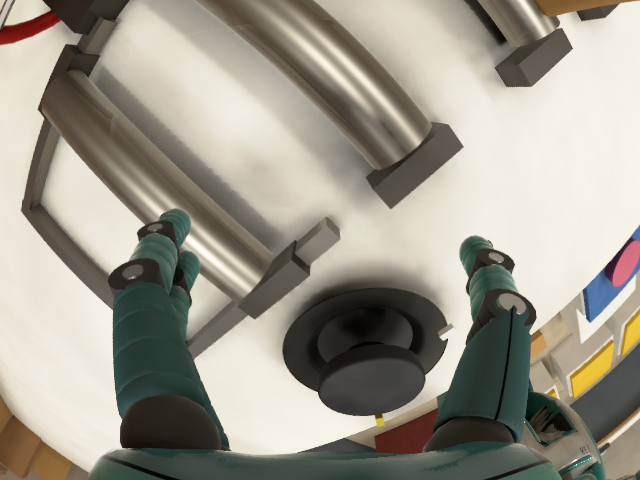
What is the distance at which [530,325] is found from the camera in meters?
0.07

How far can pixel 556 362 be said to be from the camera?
1522mm

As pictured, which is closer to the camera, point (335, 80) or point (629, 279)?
point (335, 80)

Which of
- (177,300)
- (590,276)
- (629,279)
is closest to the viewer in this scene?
(177,300)

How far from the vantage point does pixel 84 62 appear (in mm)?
149

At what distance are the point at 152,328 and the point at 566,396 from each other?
4.20m

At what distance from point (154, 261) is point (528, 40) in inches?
9.74

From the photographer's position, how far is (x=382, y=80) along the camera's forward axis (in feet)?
0.45

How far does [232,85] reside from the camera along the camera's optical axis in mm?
185

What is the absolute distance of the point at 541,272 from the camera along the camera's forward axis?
25.8 cm

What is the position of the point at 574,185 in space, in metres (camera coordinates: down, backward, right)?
(-0.059, -0.210, 0.274)

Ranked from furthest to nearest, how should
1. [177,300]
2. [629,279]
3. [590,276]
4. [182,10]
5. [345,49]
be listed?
[629,279] > [590,276] > [182,10] > [345,49] > [177,300]

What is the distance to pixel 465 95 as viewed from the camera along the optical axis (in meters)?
0.18

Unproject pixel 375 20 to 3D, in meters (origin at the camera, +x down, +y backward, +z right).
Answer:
(-0.163, -0.161, 0.041)

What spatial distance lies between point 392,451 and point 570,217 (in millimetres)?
2416

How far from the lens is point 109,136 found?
0.493 ft

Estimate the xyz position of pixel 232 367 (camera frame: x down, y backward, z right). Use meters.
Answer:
(0.165, -0.326, -0.113)

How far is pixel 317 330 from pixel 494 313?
21.7 cm

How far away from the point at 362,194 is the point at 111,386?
57.6cm

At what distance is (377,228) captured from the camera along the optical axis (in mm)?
237

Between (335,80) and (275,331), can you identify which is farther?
(275,331)

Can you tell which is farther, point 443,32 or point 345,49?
point 443,32

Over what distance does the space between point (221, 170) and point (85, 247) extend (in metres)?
0.21
